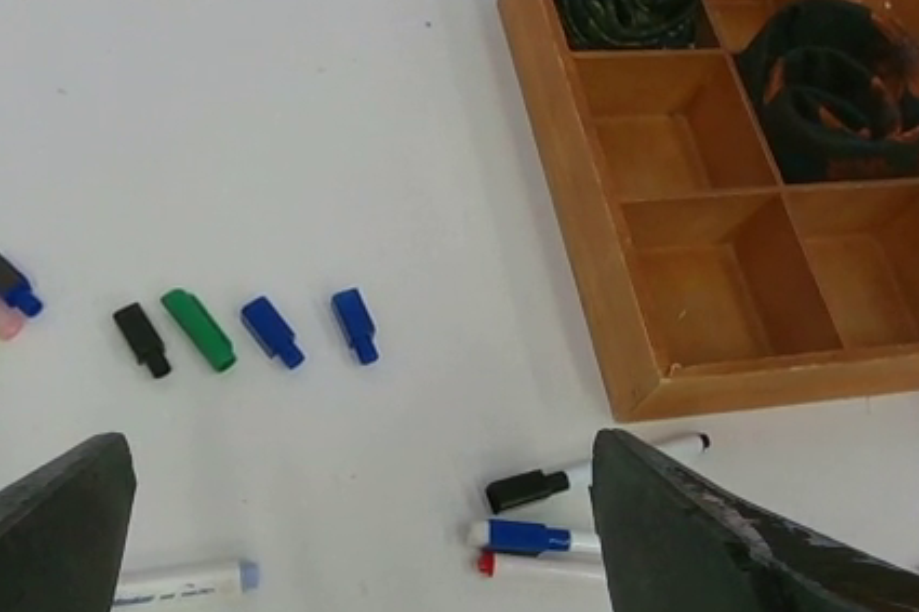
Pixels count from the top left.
Are the gripper fingertips closer than 48 cm to the black cap at <130, 321>? (Y/N)
Answer:
Y
Are the gripper fingertips closer than 26 cm to the wooden tray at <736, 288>? (Y/N)
Answer:
N
Are the gripper fingertips closer than 17 cm to the blue cap at <260, 316>? (Y/N)
Answer:
N
